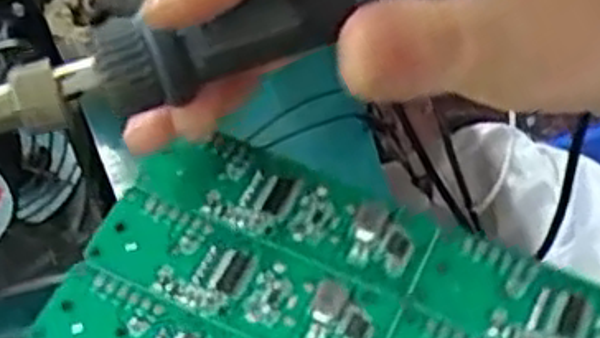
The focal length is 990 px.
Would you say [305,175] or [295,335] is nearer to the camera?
[295,335]

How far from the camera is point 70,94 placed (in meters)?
0.185

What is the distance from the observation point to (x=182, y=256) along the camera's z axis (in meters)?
0.218

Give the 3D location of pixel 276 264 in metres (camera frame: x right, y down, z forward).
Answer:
(-0.005, 0.021, 0.216)

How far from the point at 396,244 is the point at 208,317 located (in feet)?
0.144

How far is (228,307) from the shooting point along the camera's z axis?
8.33 inches

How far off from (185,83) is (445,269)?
0.235 ft

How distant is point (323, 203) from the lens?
0.223 m

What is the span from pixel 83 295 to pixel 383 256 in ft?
0.216

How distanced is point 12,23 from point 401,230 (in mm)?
201

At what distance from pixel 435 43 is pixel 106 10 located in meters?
0.355

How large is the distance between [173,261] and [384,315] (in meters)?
0.048

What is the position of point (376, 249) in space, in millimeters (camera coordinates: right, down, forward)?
(17, 18, 217)

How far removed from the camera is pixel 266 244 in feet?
0.717

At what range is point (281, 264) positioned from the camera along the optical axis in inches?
8.48

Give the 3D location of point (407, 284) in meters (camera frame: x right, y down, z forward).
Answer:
(0.023, 0.025, 0.213)

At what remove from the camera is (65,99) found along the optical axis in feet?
0.605

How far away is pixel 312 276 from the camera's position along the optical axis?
0.213 m

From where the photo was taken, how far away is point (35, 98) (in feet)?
0.599
